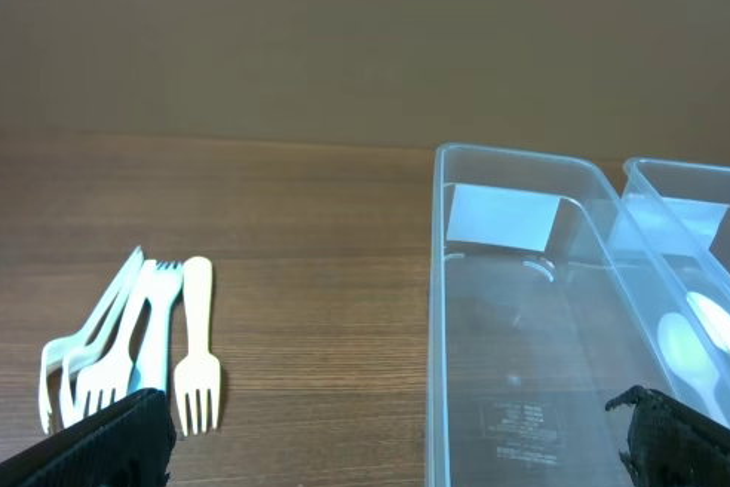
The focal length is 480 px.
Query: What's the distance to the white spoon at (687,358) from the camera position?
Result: It's 29.3 centimetres away.
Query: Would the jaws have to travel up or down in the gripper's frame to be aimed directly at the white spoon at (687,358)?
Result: It's down in the gripper's frame.
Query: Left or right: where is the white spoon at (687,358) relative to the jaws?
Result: Right, no doubt.
